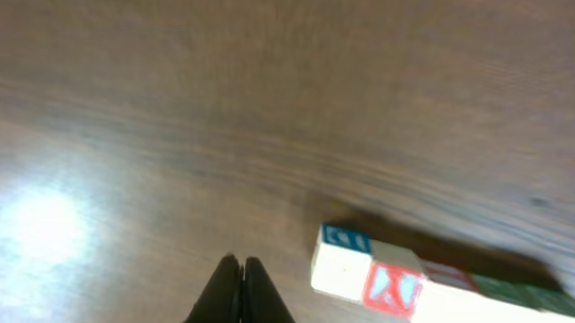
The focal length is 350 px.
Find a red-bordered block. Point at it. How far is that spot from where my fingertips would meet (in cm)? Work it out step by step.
Where the fingertips would meet: pixel (238, 274), depth ≈ 9.5 cm
Red-bordered block: pixel (394, 286), depth ≈ 19.3 cm
Forward = object depth − fingertip depth = 19.3 − 9.5 = 9.8 cm
Right of the fingertips ≈ 8.8 cm
Down from the fingertips ≈ 4.3 cm
Straight-line distance = √(forward² + right² + down²) = √(9.8² + 8.8² + 4.3²) = 13.9 cm
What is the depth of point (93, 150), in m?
0.256
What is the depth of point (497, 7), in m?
0.185
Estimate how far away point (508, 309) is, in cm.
18.2
